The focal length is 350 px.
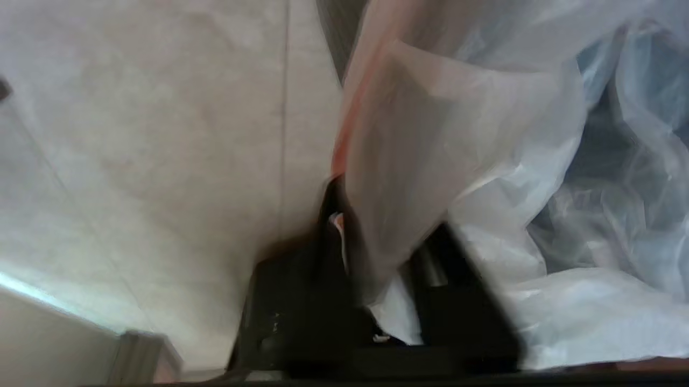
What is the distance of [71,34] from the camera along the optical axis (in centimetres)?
34.1

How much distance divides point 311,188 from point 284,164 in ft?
0.197

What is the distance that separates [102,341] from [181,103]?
727 millimetres

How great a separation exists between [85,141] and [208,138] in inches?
5.96

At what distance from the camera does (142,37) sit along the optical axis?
34.6 cm

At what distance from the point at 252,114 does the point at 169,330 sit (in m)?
0.685

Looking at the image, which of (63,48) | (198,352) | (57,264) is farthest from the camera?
(198,352)

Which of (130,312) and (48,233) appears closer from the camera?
(48,233)

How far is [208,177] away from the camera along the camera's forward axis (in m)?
0.491

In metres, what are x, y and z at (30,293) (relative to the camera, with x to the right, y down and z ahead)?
(-0.627, 0.190, 0.702)

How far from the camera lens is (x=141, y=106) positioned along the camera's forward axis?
0.403 m

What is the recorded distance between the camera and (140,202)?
52.1 cm

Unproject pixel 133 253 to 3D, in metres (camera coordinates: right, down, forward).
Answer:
(-0.367, 0.095, 0.614)

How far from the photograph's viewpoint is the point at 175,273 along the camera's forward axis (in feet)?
2.200

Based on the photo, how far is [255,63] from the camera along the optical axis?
37.2 cm

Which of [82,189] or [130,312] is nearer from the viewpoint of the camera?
[82,189]

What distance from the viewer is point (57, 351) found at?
0.754 m

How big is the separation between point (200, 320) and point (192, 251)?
0.951 feet

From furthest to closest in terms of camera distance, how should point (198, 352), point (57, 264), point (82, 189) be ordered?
1. point (198, 352)
2. point (57, 264)
3. point (82, 189)

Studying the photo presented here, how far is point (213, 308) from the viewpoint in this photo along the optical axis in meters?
0.785

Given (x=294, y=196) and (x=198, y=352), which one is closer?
(x=294, y=196)

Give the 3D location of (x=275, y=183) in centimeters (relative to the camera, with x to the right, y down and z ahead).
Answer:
(-9.7, -2.4, 50.5)

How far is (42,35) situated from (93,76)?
51 mm
